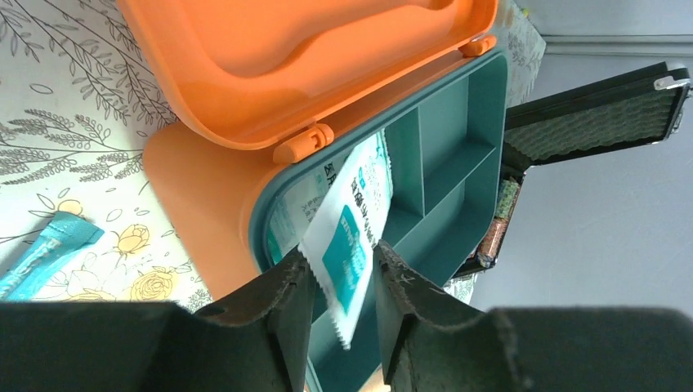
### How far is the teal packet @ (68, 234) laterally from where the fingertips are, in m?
0.147 m to the left.

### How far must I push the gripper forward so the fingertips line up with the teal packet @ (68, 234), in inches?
0.9 in.

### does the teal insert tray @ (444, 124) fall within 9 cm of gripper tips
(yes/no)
No.

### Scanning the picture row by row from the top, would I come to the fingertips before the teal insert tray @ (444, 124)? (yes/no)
No.

